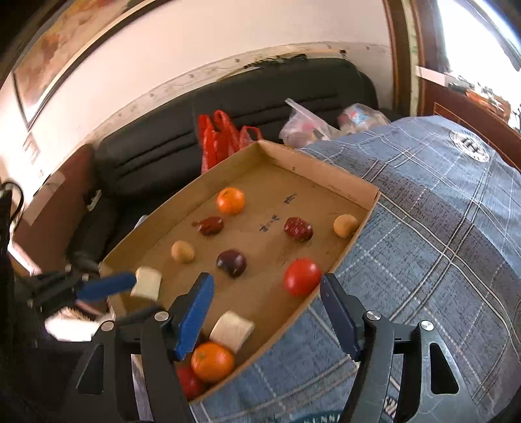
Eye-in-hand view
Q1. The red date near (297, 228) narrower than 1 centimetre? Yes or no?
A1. No.

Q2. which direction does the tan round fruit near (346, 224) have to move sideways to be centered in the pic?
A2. Left.

